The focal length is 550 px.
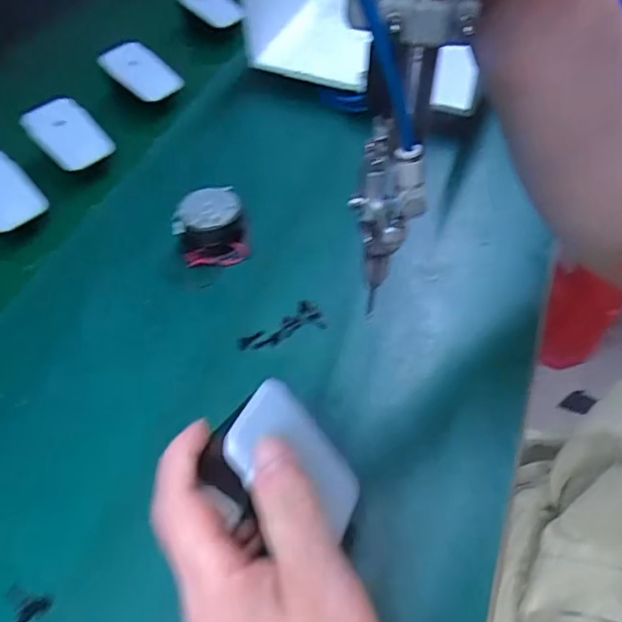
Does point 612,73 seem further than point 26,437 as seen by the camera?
No

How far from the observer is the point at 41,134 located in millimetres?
467

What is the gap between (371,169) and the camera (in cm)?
22.9

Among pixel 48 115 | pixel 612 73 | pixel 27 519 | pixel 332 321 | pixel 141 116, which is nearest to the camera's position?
pixel 612 73

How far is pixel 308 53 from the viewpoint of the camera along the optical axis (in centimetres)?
64.8

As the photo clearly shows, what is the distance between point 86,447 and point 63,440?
0.049ft

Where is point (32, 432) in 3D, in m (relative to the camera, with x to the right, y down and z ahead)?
(-0.166, 0.073, 0.331)

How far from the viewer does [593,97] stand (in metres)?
0.248

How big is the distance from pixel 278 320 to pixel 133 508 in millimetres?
148

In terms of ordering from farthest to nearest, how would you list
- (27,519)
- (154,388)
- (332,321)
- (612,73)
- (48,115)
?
1. (48,115)
2. (332,321)
3. (154,388)
4. (27,519)
5. (612,73)

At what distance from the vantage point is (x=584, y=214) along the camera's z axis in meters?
0.298

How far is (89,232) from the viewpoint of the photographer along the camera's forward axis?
0.448 m

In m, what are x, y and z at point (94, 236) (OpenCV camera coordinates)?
(-0.174, -0.060, 0.446)

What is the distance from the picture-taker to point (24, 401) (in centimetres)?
34.2

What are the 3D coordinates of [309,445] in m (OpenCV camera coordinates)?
(-0.001, 0.057, 0.234)

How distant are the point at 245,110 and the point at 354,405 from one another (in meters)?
0.324

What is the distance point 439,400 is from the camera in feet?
1.144

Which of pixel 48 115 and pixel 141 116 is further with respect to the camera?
pixel 141 116

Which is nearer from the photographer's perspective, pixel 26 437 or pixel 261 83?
pixel 26 437

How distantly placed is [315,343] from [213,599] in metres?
0.199

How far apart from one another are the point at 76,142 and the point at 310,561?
1.379 feet

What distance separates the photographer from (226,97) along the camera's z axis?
0.554 meters

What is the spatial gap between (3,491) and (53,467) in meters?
0.028
